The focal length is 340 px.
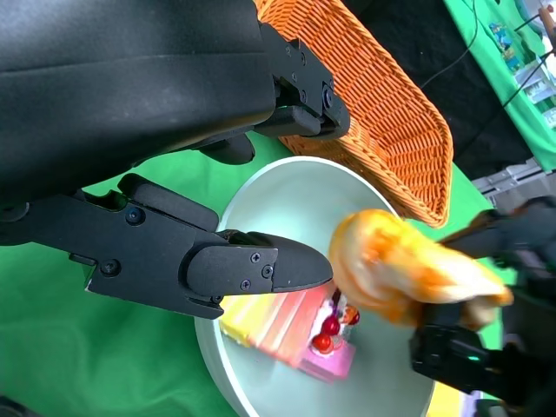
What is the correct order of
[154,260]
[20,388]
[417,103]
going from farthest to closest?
[417,103] → [20,388] → [154,260]

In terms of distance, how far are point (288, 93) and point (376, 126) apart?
36.2 cm

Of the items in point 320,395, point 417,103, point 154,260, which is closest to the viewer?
point 154,260

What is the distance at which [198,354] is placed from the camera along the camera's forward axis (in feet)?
0.820

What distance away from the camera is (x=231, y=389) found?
0.160 meters

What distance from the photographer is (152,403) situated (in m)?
0.222

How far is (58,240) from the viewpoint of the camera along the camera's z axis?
0.285 ft

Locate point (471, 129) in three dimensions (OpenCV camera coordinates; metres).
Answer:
(0.538, -0.228, 0.971)

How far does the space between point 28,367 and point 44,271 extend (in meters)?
0.055

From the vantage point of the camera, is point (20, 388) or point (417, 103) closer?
point (20, 388)

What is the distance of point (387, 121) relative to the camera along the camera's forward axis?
1.508 ft

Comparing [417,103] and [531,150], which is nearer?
[417,103]

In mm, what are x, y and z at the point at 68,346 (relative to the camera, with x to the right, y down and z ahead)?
(-132, 84, 206)

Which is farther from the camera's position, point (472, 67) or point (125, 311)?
point (472, 67)

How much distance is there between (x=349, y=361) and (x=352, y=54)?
352 mm

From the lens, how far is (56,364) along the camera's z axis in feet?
0.657

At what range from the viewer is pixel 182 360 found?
242mm

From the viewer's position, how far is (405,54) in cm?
92.7

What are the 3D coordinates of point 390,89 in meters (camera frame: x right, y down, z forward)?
(0.138, -0.154, 0.439)

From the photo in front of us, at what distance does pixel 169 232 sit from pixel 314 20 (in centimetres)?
38.8

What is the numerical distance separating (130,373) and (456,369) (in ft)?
0.681

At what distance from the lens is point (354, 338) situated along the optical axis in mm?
286

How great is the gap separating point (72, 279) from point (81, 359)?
0.050 m
